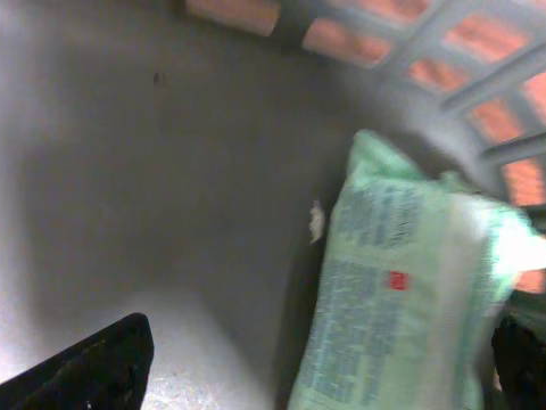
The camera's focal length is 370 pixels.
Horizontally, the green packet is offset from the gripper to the right.
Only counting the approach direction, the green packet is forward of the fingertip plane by 1 inch.
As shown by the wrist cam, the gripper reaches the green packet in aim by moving up.
